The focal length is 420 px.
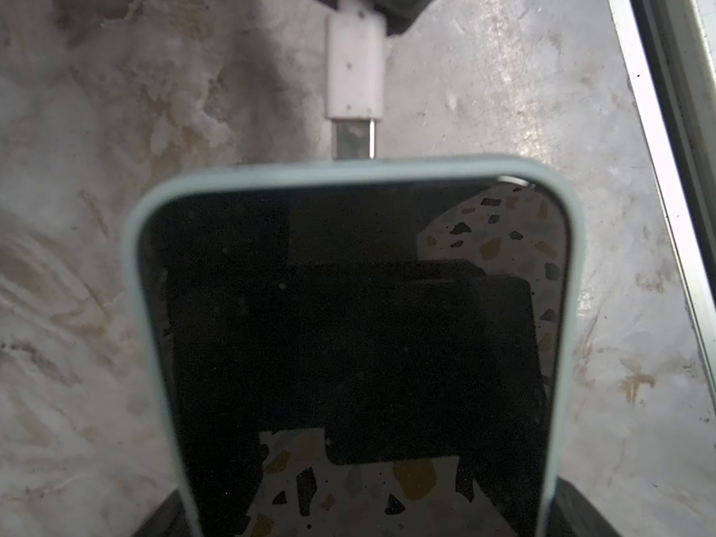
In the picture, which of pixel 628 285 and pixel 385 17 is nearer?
pixel 385 17

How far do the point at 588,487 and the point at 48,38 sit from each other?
25.0cm

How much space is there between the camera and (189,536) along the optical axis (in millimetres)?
81

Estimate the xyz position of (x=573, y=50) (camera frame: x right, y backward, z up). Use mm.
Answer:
(78, -149, 73)

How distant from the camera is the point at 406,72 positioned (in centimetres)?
15.3

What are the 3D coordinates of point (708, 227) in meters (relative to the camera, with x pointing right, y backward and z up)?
(0.128, -0.149, 0.014)

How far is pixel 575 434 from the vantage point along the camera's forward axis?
0.495 ft

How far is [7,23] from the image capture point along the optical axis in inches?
6.37

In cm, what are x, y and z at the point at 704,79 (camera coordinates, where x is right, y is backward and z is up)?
(12.5, -14.8, 6.4)

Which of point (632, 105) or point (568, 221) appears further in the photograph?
point (632, 105)

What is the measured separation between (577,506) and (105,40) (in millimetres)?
197

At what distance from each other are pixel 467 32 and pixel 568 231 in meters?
0.111

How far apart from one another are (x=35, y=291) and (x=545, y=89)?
0.200 meters

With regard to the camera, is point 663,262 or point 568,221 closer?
point 568,221

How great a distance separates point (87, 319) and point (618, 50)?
21.4 centimetres

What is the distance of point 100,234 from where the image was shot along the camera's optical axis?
0.526ft

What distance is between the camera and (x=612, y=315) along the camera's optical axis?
149mm

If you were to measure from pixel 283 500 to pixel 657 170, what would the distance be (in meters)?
0.157

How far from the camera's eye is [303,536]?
3.37 inches

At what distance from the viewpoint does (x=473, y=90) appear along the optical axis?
15.1cm

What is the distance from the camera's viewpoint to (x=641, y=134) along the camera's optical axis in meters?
0.148
